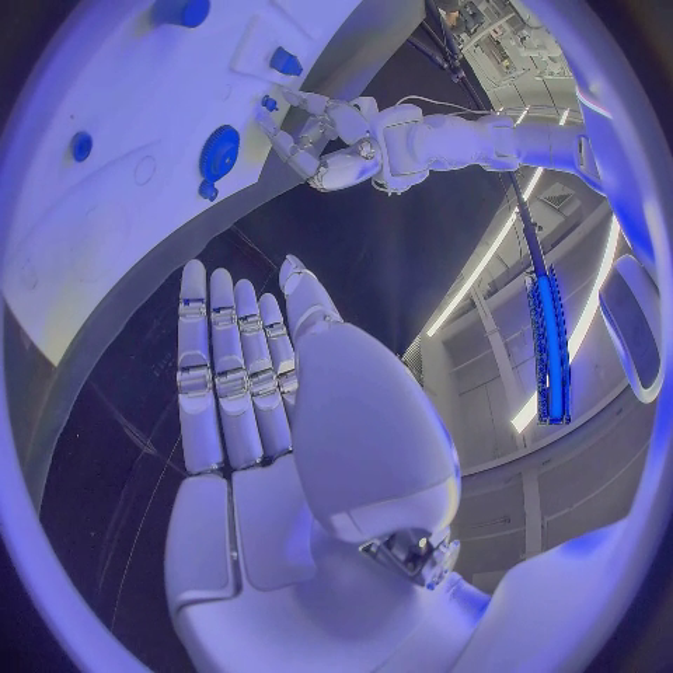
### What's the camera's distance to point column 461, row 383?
Roughly 2.316 m.

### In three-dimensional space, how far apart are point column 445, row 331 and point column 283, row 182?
Best guess: 3.047 m.

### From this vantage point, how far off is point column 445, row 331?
The depth is 2.759 m.

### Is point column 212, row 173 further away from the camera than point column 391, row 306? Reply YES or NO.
NO

